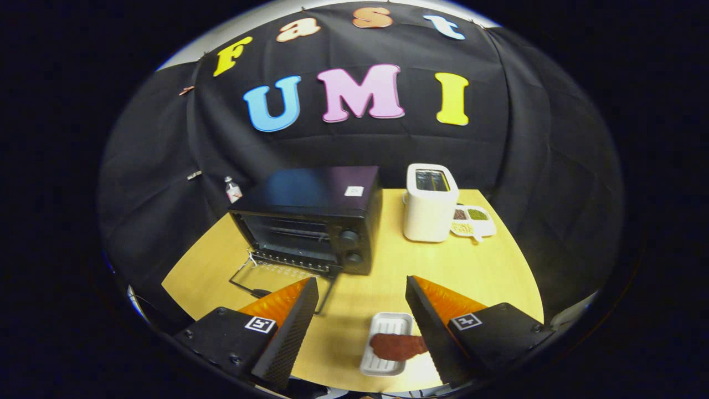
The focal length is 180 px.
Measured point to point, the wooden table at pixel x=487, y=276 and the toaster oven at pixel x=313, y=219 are 400 mm apart.
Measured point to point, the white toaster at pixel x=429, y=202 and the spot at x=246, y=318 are 401 mm apart.
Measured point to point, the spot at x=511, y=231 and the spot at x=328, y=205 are 1046 mm apart.
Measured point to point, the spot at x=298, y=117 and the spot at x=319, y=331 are 914 mm apart.
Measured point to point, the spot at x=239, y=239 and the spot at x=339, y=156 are 605 mm apart.
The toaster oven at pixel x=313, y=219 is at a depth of 300 mm.
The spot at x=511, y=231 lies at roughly 767 mm from the camera.
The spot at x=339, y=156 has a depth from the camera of 836 mm.
